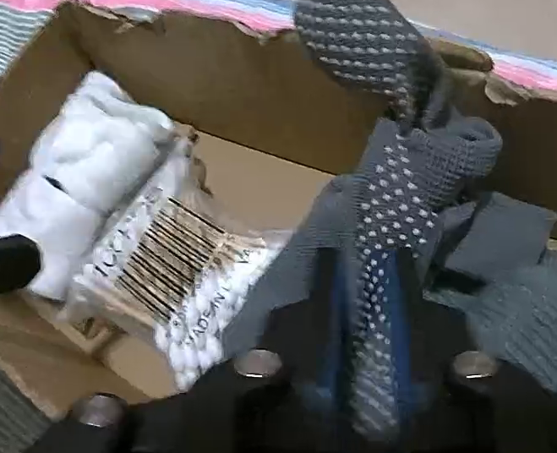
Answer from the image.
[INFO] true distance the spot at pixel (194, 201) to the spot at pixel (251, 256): 27 millimeters.
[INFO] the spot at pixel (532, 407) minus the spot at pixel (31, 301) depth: -145 millimeters.
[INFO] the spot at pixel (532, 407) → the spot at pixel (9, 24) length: 384 millimeters.
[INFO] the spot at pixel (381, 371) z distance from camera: 100 millimeters.
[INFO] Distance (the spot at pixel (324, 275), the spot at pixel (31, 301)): 160 millimeters.
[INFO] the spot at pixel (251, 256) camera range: 153 millimeters.
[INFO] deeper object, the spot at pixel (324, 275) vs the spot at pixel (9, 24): The spot at pixel (9, 24).
